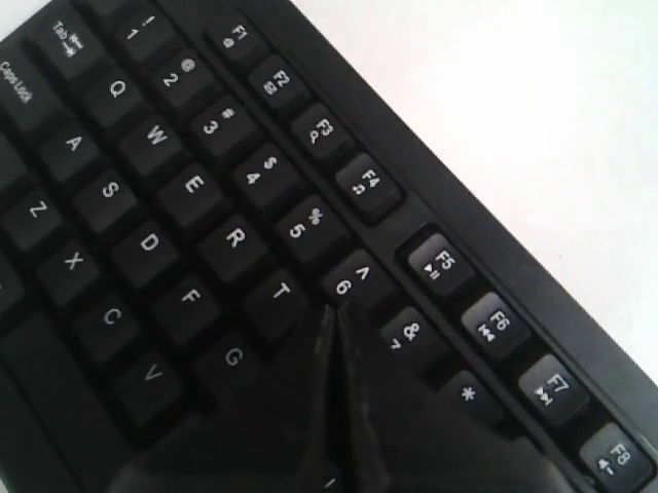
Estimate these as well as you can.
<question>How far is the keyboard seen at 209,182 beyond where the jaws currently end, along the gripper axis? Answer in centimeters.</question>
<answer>3.3 cm</answer>
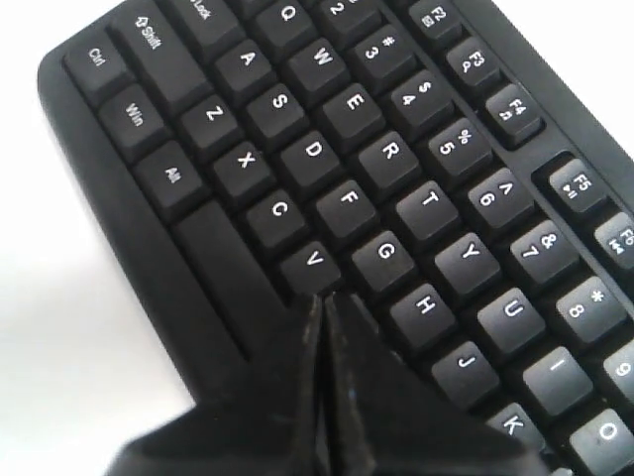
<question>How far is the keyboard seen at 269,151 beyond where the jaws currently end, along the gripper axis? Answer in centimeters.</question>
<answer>5.0 cm</answer>
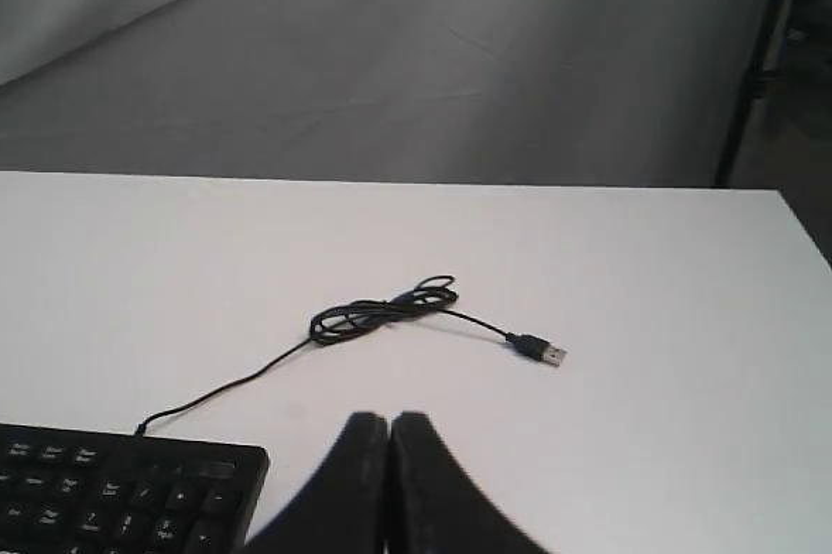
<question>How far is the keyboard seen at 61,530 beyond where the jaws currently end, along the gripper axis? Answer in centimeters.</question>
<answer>18.9 cm</answer>
